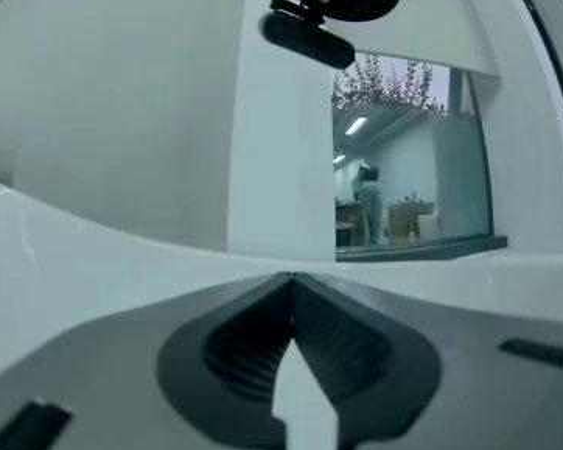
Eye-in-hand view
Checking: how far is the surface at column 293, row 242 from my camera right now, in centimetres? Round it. approx. 44 centimetres
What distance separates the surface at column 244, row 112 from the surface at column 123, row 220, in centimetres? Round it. approx. 45 centimetres
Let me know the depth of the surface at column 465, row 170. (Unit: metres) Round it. approx. 0.85 metres
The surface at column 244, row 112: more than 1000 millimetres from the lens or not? nope
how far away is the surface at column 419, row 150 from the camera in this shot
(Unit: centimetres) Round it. approx. 87 centimetres
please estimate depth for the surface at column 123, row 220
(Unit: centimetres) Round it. approx. 59 centimetres
